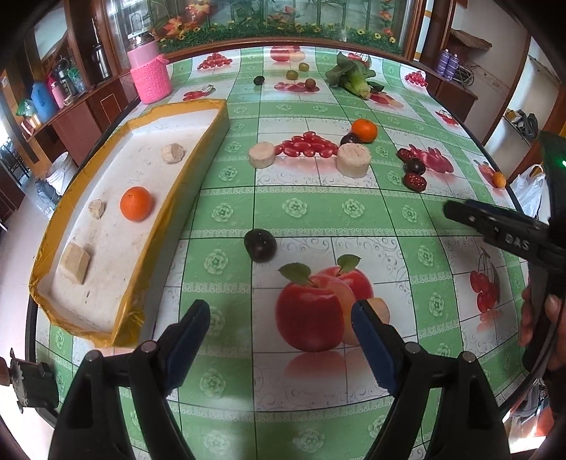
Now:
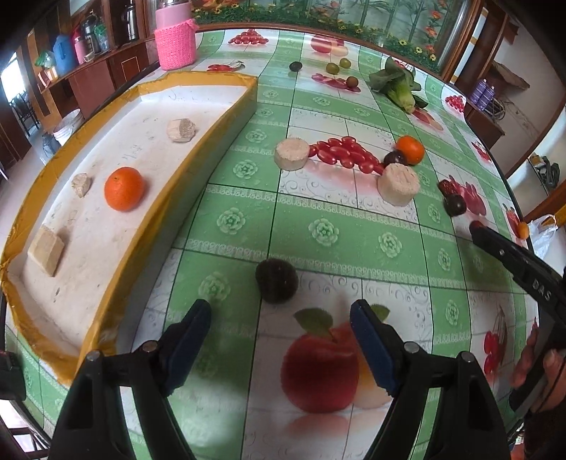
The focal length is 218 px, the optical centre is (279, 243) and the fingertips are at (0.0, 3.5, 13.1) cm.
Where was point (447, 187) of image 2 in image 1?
[404, 154]
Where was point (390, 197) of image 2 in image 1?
[348, 172]
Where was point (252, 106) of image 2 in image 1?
[226, 123]
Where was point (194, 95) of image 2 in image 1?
[177, 122]
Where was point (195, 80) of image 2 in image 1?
[175, 110]
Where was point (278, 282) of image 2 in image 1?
[262, 245]
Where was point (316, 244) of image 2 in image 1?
[289, 217]
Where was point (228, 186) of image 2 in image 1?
[216, 188]
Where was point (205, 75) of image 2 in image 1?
[183, 104]
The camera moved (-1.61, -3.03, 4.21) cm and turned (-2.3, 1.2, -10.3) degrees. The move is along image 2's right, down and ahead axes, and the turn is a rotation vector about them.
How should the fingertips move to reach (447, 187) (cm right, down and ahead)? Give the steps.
Match in image 1: (404, 154)
Lens distortion: too large to triangulate
Depth: about 19.0 cm
Right of the camera: about 19.4 cm
Down from the camera: about -6.6 cm
Offset = (right, down, depth) - fingertips = (19.4, -6.6, 19.0) - (0.0, 3.5, 13.1) = (19.4, -10.1, 5.9) cm
If I closed now, would that point be between the fingertips? no
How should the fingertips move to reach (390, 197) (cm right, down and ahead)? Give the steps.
Match in image 1: (348, 172)
Lens distortion: too large to triangulate
Depth: about 17.1 cm
Right of the camera: about 9.8 cm
Down from the camera: about -4.1 cm
Offset = (right, down, depth) - fingertips = (9.8, -4.1, 17.1) - (0.0, 3.5, 13.1) = (9.8, -7.6, 4.0) cm
If I closed now, would that point be between the fingertips? no
